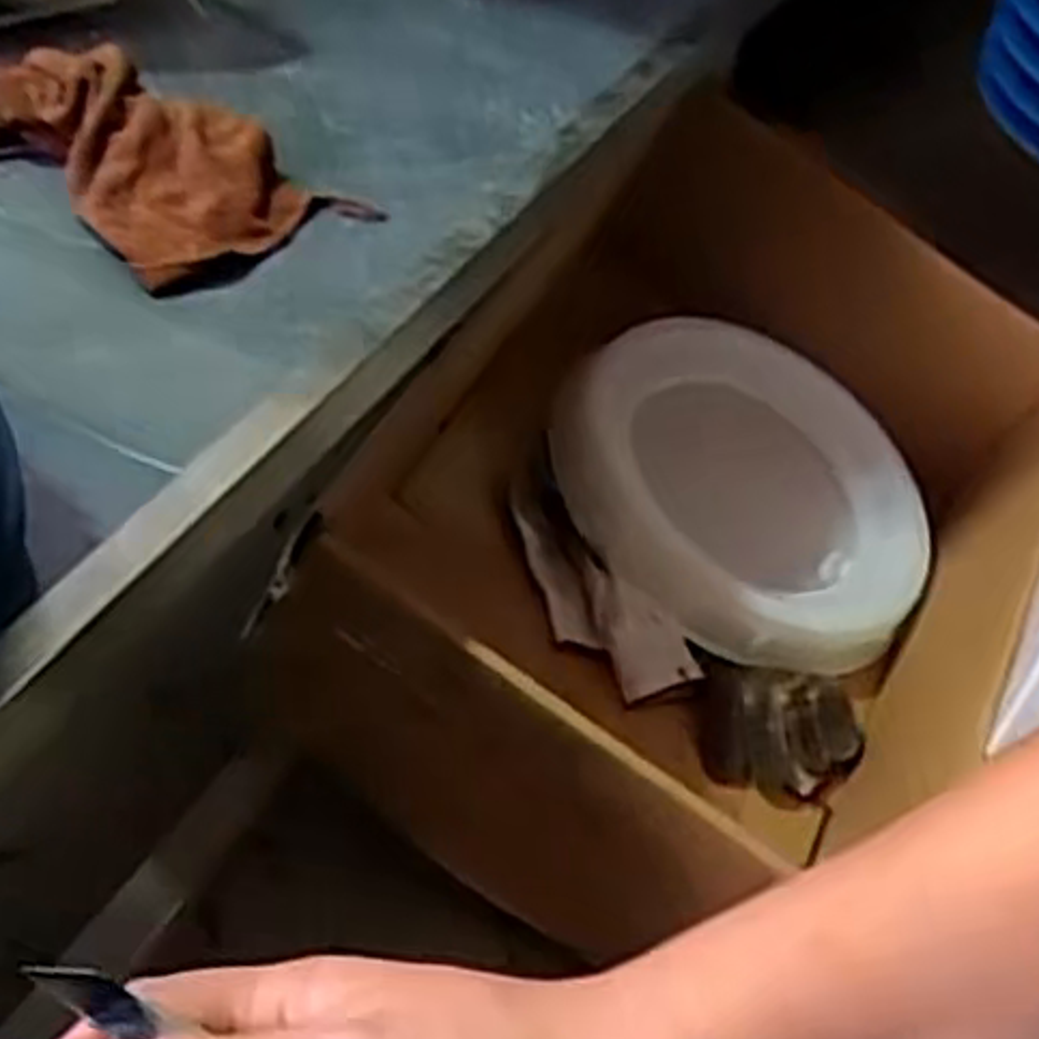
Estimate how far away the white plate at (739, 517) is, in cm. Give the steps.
Endpoints: (585, 356), (899, 631)
Actual size ≈ 35.4 cm
Size in pixels = √((899 - 585)² + (631 - 356)²) = 417 px
Focal length ≈ 1380 px
Depth = focal length × actual size / size in pixels = 1380 × 35.4 / 417 = 117.2 cm
